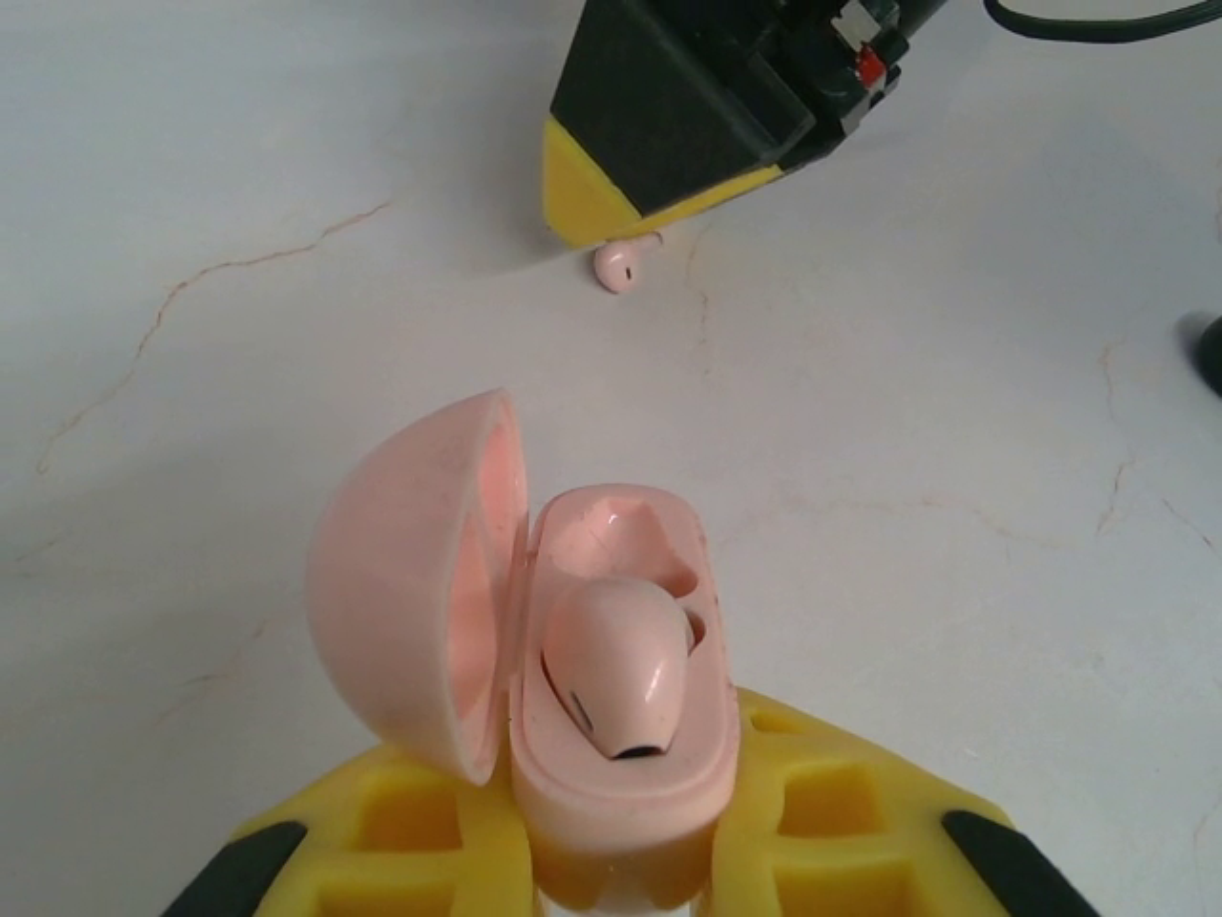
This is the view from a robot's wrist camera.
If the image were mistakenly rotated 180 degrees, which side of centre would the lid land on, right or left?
Right.
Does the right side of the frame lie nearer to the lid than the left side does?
No.
